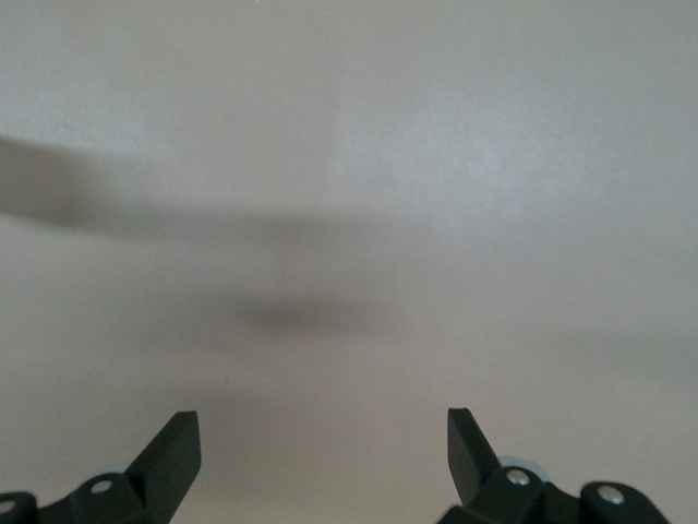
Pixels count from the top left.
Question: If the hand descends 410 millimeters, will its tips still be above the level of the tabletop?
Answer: no

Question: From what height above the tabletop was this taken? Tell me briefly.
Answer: The camera is 389 millimeters above the tabletop.

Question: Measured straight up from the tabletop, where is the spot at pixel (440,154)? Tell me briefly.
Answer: Relative to the tabletop, the height of the spot at pixel (440,154) is 0 millimeters.

